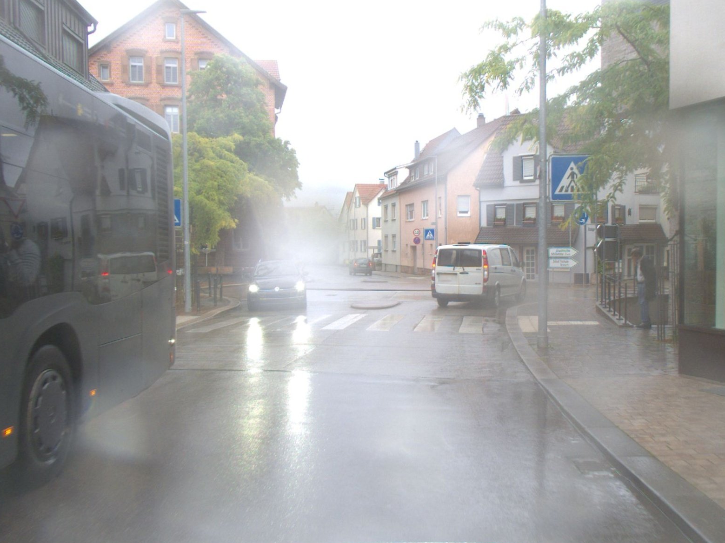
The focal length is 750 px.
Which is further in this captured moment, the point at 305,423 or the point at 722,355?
the point at 722,355

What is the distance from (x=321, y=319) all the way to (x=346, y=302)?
19.5 feet

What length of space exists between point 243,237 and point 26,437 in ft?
137

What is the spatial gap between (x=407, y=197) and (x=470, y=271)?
4383cm

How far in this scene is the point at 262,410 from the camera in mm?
7789

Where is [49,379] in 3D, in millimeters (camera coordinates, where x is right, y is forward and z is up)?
(-2137, 5245, -702)

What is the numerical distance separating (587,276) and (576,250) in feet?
7.79

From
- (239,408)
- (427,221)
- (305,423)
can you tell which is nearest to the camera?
(305,423)

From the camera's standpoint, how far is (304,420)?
7.24 meters

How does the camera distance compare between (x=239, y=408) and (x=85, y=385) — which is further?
(x=239, y=408)

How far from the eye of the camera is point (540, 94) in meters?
12.9

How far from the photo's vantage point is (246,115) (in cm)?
4381

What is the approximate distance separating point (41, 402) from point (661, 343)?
1030 cm

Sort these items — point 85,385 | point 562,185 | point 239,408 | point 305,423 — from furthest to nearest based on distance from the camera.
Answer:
point 562,185 → point 239,408 → point 305,423 → point 85,385

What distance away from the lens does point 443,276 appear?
22.0 m

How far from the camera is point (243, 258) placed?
5032cm

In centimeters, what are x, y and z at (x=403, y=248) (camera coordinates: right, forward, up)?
(367, 6643, 194)

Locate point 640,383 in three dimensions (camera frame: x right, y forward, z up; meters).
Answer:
(3.31, 8.81, -1.27)

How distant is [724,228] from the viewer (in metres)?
9.27

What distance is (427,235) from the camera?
53.1 metres

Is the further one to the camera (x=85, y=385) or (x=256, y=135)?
(x=256, y=135)

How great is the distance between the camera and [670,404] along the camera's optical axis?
7458 millimetres

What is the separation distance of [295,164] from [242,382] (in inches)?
1443
